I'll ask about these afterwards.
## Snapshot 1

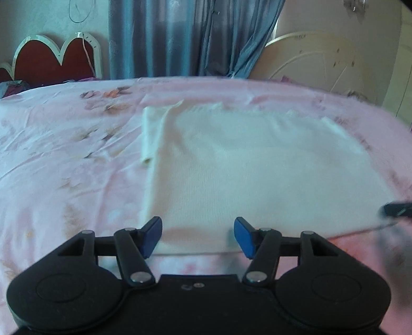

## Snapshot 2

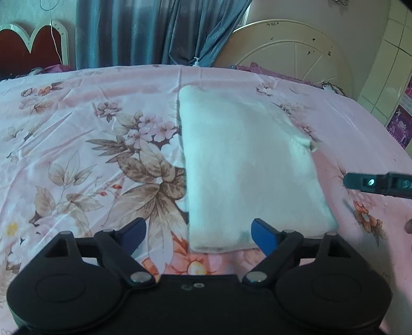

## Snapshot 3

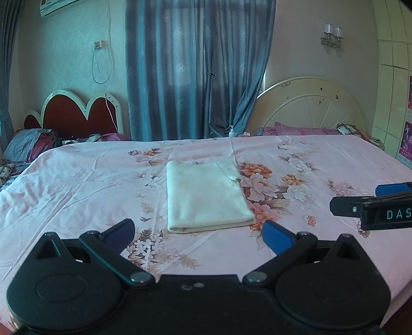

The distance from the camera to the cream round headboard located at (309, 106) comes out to 186.8 cm.
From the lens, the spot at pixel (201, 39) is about 150.7 cm away.
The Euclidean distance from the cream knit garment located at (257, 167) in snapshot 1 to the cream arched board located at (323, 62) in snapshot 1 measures 187.1 cm.
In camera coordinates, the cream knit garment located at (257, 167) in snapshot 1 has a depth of 23.8 cm.
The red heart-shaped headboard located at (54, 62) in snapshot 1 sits 112.6 cm from the camera.
